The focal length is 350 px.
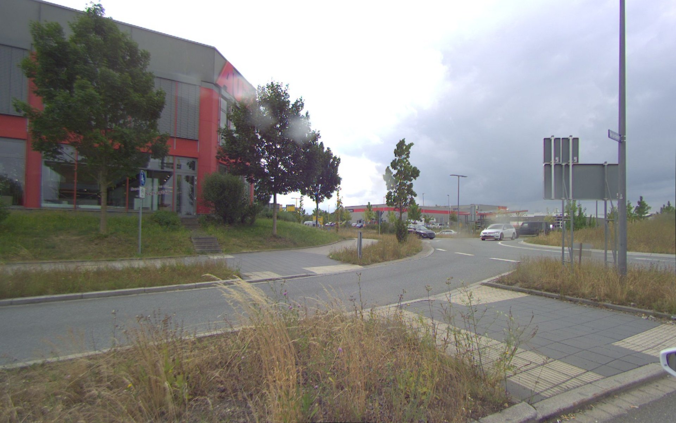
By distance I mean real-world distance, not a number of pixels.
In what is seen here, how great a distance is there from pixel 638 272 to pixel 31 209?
73.0ft

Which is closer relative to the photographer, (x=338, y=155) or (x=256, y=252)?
(x=256, y=252)

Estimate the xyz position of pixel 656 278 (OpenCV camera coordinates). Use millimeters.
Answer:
(6359, 1238, 6983)

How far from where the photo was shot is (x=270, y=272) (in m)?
9.66

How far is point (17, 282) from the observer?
6.76m

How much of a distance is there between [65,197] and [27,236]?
30.9ft

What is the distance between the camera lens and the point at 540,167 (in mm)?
8963

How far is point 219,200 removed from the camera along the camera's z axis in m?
20.5

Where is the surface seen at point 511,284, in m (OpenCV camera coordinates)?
(3.69, 1.45, 7.49)

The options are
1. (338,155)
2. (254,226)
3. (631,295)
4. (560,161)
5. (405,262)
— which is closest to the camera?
(631,295)

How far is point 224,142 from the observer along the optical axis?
55.1ft

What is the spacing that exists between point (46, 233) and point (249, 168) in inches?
327

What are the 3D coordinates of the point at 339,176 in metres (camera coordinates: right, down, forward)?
(-0.06, -3.44, 32.62)

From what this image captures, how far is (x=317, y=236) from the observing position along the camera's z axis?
21899mm

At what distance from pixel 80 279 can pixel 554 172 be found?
37.3 feet

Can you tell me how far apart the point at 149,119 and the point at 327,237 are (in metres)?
12.2

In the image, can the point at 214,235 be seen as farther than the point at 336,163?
No

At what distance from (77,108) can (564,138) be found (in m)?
15.5

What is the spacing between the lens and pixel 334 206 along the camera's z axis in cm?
4440

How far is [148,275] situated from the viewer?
8.18 m

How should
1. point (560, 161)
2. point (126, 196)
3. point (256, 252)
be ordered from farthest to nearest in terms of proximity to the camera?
1. point (126, 196)
2. point (256, 252)
3. point (560, 161)

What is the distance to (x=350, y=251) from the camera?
14.1 meters
